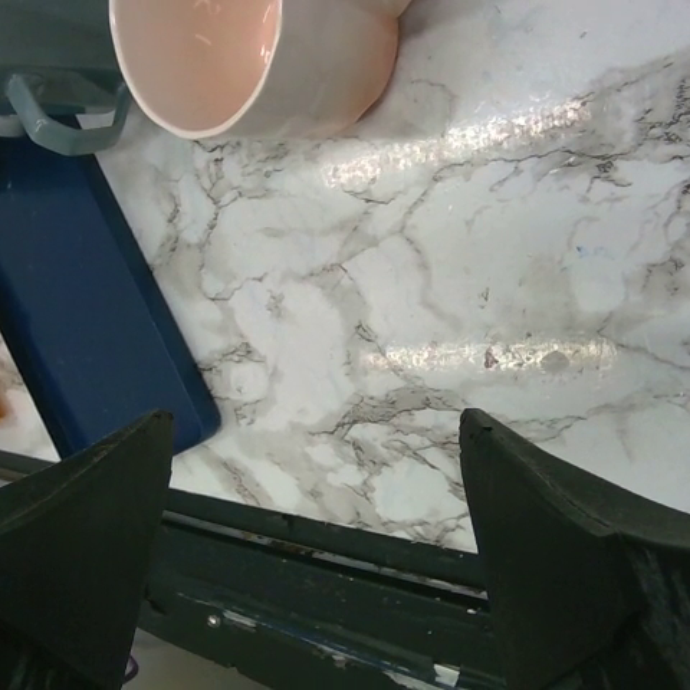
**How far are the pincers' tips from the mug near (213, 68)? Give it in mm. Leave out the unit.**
181

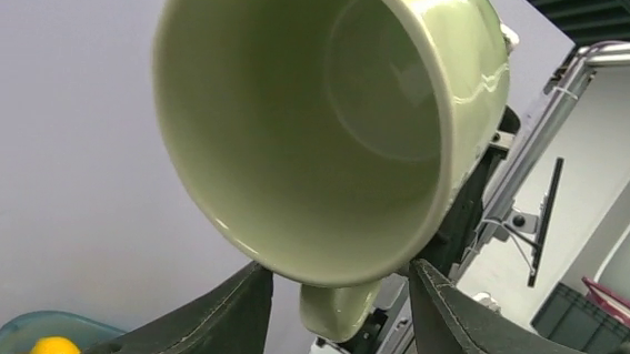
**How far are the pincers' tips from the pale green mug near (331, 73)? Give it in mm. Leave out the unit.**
81

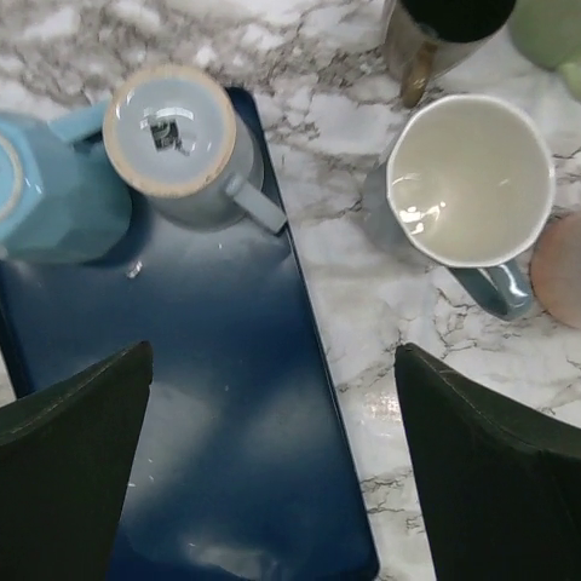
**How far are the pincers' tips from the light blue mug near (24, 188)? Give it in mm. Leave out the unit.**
155

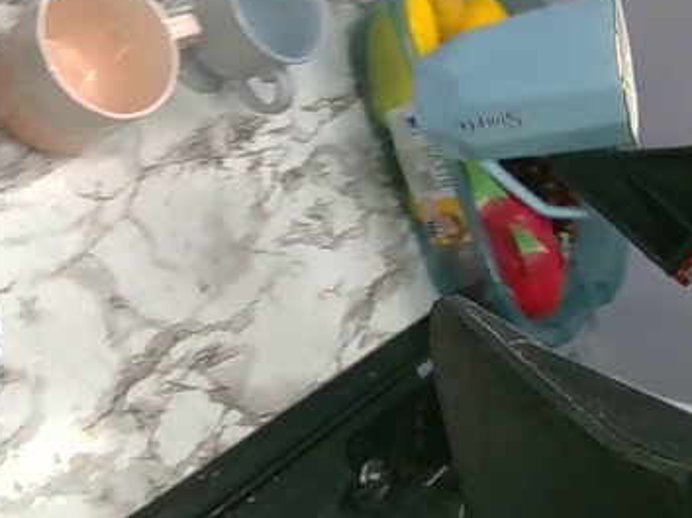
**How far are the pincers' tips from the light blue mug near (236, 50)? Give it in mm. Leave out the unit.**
379

